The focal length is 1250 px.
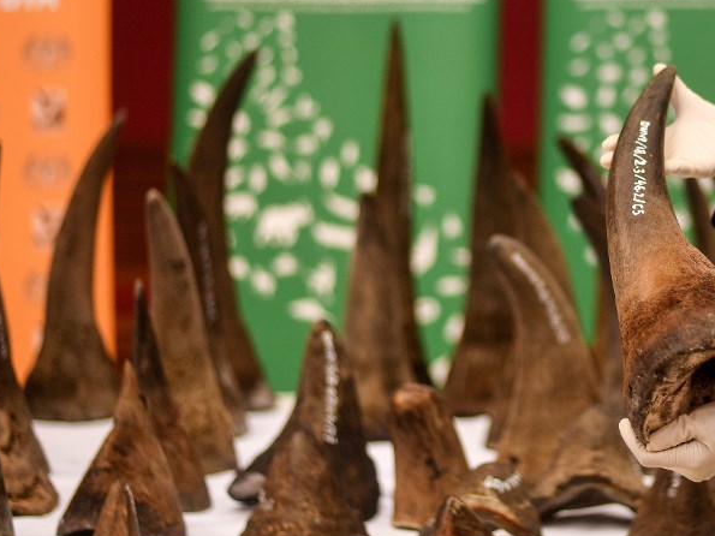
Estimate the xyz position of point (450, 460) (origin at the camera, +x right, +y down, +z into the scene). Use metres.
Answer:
(0.15, 0.32, 2.07)

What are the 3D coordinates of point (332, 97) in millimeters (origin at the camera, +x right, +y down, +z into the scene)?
(-74, -500, 3692)

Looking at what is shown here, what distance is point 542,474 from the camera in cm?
224

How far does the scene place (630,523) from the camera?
2.16 meters

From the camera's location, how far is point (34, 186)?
138 inches

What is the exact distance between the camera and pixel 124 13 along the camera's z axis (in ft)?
13.1

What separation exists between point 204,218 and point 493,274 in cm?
67

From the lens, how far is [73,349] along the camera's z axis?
284cm

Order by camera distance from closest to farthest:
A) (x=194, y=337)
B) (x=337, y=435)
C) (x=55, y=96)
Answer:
(x=337, y=435) → (x=194, y=337) → (x=55, y=96)

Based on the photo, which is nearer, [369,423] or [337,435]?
[337,435]

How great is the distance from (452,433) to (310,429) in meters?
0.25

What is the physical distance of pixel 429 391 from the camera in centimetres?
207

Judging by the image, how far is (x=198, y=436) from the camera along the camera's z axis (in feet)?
7.93

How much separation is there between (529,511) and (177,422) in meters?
0.63

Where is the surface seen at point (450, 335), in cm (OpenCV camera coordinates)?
(27, 20, 364)

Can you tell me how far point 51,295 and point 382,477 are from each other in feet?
3.04

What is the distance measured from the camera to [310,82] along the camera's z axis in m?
3.69

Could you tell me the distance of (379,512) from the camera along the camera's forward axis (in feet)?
7.20

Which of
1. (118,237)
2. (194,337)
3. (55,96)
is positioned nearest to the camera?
(194,337)

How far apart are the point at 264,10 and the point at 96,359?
1288mm

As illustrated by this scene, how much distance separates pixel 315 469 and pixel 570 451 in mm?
462

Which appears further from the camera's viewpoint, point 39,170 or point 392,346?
point 39,170

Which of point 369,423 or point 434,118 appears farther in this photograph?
point 434,118
